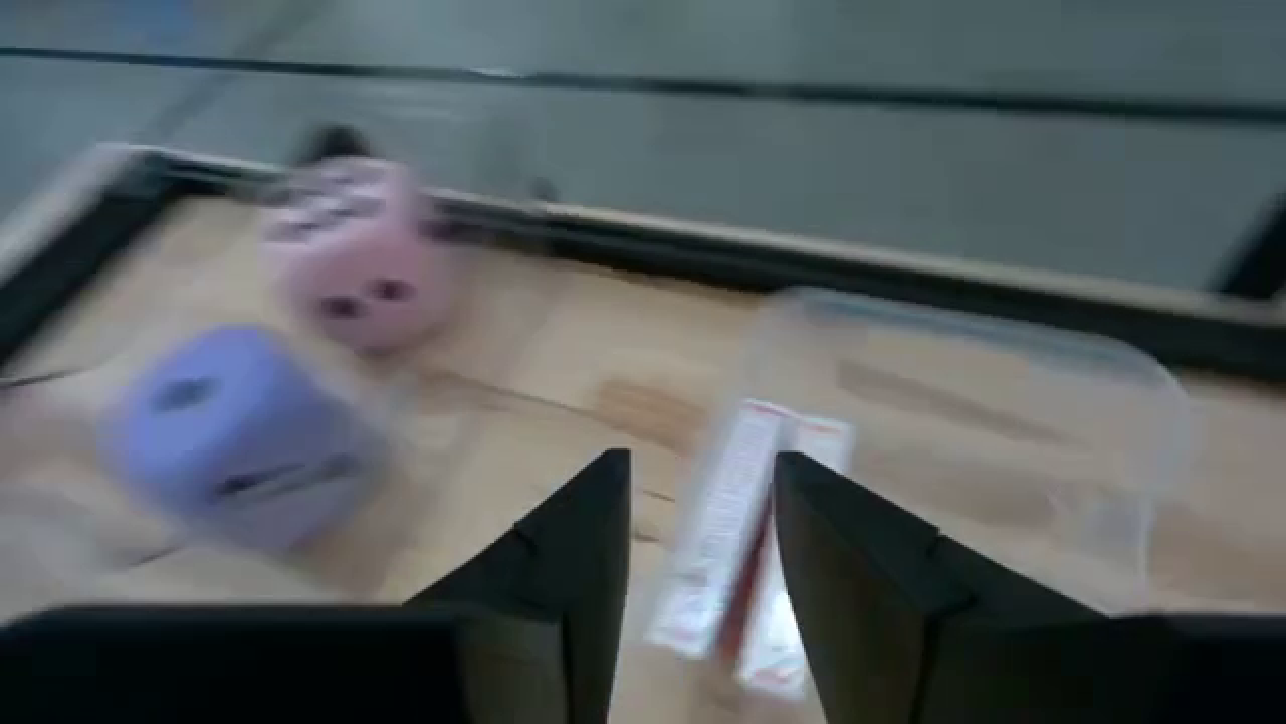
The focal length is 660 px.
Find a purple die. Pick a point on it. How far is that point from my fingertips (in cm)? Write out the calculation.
Where the fingertips would meet: at (707, 475), depth ≈ 10.9 cm
Purple die: at (238, 449), depth ≈ 27.0 cm
Forward = object depth − fingertip depth = 27.0 − 10.9 = 16.1 cm
Right of the fingertips ≈ -17.9 cm
Down from the fingertips ≈ 1.7 cm
Total distance = √(forward² + right² + down²) = √(16.1² + (-17.9)² + 1.7²) = 24.1 cm
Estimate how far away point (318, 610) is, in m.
0.037
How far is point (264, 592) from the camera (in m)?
0.314
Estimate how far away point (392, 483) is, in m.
0.335
